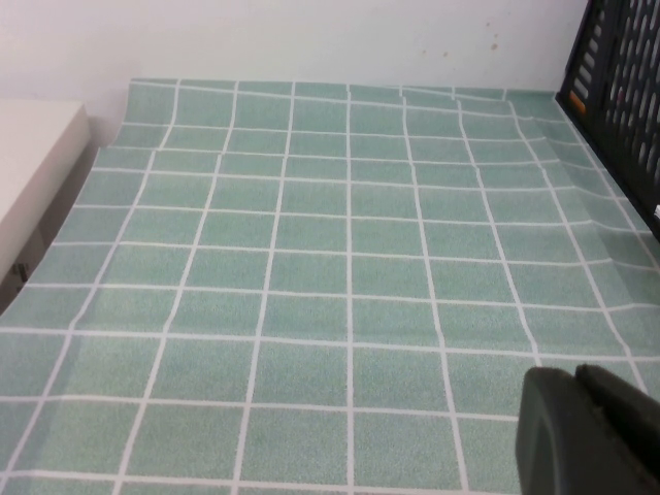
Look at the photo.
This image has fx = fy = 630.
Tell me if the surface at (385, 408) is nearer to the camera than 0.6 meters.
yep
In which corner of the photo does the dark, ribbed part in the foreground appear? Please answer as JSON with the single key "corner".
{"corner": "bottom right"}
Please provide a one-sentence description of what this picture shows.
The picture shows a green cloth with a grid of white lines spread over a flat surface, with a pale block-like object on the left, a black perforated object on the right and a pale surface behind.
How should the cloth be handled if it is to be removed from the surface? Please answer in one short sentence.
Grasp it gently by an edge and lift it slowly, so that it does not snag on anything nearby.
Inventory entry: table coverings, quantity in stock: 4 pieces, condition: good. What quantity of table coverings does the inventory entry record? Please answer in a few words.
4 pieces
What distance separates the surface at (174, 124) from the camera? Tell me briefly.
Estimated at 0.579 meters.
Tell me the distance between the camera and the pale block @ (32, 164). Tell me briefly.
0.501 meters or so.
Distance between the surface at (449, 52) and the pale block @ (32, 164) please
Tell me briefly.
0.395 meters or so.
